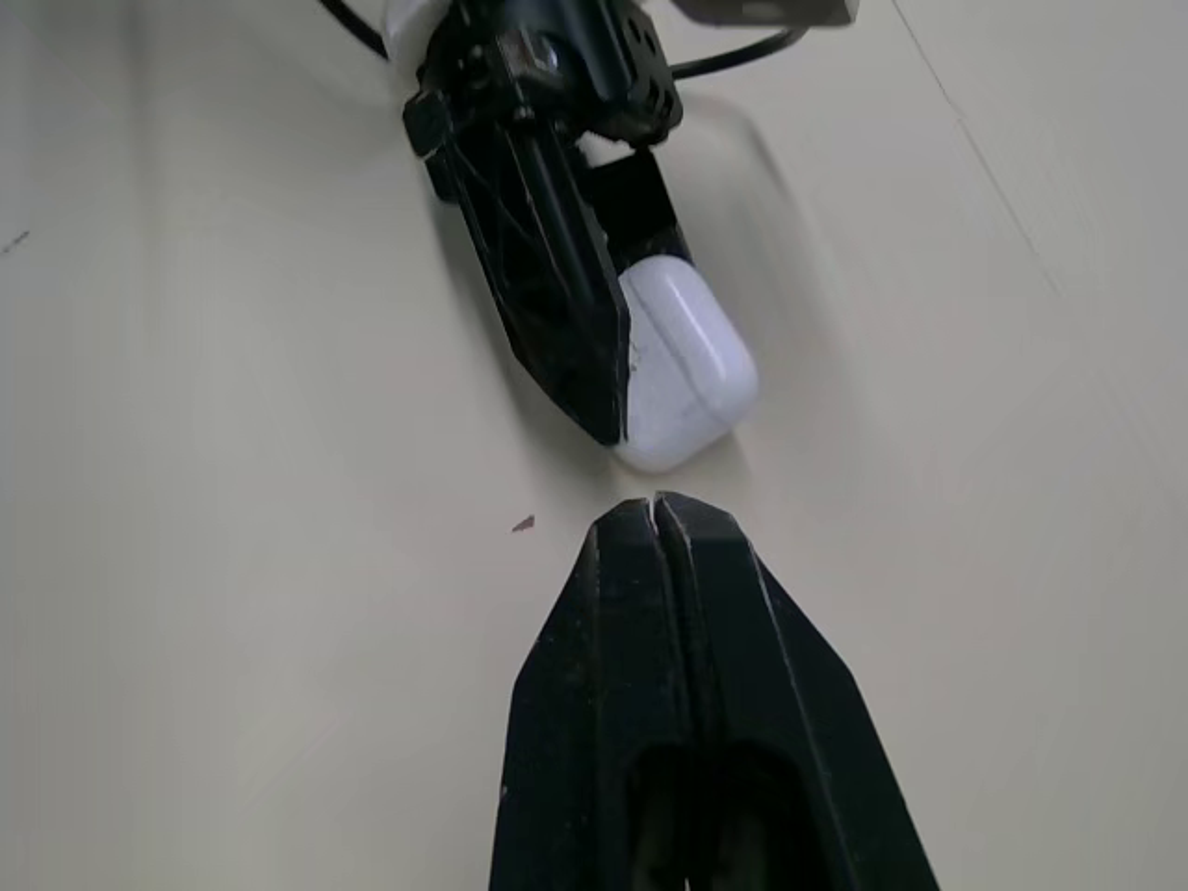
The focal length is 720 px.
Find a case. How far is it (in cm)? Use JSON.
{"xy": [680, 364], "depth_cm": 18.4}
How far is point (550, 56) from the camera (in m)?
0.165
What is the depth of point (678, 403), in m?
0.184
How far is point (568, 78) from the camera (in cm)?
16.6
